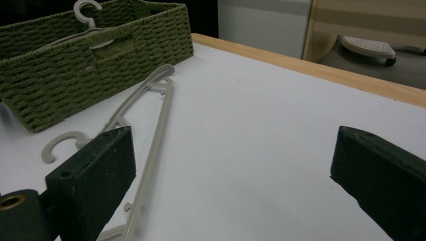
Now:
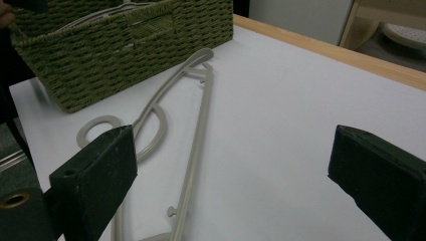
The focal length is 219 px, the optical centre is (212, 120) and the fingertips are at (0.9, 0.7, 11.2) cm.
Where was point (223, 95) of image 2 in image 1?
[182, 105]
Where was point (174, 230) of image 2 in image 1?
[128, 222]
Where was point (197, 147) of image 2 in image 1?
[154, 150]
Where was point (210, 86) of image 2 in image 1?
[170, 98]
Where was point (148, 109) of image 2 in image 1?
[112, 122]
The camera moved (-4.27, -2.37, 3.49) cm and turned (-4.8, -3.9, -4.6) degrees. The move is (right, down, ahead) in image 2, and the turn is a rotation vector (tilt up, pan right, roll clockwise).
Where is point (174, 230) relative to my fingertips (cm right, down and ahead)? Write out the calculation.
Match in image 1: (128, 222)
Lens distortion: small
With the camera's turn undone = (128, 222) rotated by (4.8, 3.9, 4.6) degrees = (140, 192)
Shift in y = 192 - 230 = -38 px
Pixels from centre = 192 - 120 = 72 px
Depth = (focal length × move down - pixels from centre × move ahead) / shift = (219 × (-2.37) - 72 × 3.49) / (-38) = (-519.03 - 251.28) / (-38) = -770.31 / (-38) = 20.3 cm
Right of the camera = (x - centre x) × depth / focal length = (174 - 212) × 20.3 / 219 = -3.5 cm
Down from the camera = (y - centre y) × depth / focal length = (230 - 120) × 20.3 / 219 = 10.2 cm
From the fingertips = (right, down, depth) - fingertips = (-3.5, 10.2, 20.3) - (0.9, 0.7, 11.2) = (-4.4, 9.5, 9.1) cm
Would closing now pinch that exact spot? no
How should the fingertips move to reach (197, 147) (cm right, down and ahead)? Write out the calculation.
Match in image 1: (154, 150)
Lens distortion: small
With the camera's turn undone = (154, 150) rotated by (4.8, 3.9, 4.6) degrees = (169, 127)
Shift in x = 169 - 197 = -28 px
Pixels from centre = 169 - 212 = -43 px
Depth = (focal length × move right - pixels from centre × move ahead) / shift = (219 × (-4.27) - (-43) × 3.49) / (-28) = (-935.13 - (-150.07)) / (-28) = -785.06 / (-28) = 28.0 cm
Right of the camera = (x - centre x) × depth / focal length = (197 - 212) × 28.0 / 219 = -1.9 cm
Down from the camera = (y - centre y) × depth / focal length = (147 - 120) × 28.0 / 219 = 3.5 cm
From the fingertips = (right, down, depth) - fingertips = (-1.9, 3.5, 28.0) - (0.9, 0.7, 11.2) = (-2.8, 2.8, 16.8) cm
Would closing now pinch that exact spot? no
